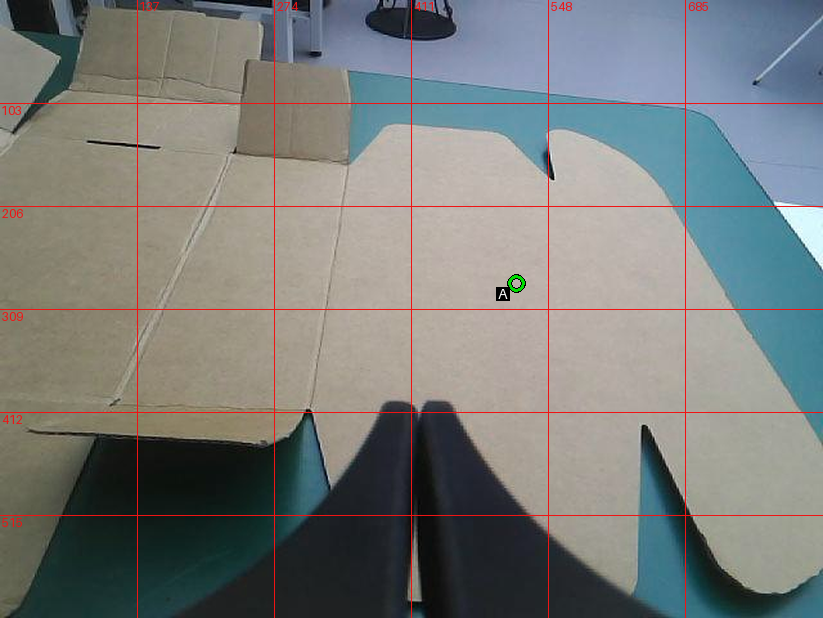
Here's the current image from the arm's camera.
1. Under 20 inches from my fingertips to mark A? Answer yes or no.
Yes.
